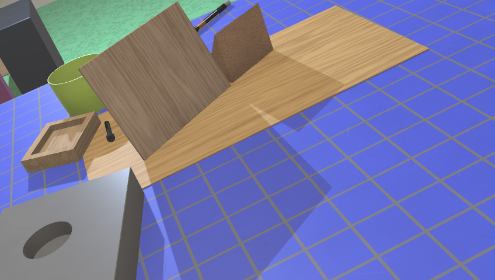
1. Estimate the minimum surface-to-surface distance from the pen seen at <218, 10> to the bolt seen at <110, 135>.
Around 199 millimeters
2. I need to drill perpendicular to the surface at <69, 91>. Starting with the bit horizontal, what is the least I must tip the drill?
Around 2°
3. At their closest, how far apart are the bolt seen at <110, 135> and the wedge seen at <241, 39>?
Around 128 millimeters
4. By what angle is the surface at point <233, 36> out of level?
Around 90°
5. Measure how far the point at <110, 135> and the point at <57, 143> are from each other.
Around 72 millimeters
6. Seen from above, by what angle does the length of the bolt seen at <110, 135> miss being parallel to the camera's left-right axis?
Around 71°
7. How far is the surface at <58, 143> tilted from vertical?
Around 90°
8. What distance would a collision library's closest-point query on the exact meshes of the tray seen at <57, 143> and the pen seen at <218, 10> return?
Around 193 millimeters
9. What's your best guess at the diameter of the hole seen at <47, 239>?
Around 43 millimeters
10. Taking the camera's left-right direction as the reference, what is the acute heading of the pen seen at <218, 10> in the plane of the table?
Around 57°
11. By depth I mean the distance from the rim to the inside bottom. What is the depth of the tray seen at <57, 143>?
Around 8 millimeters
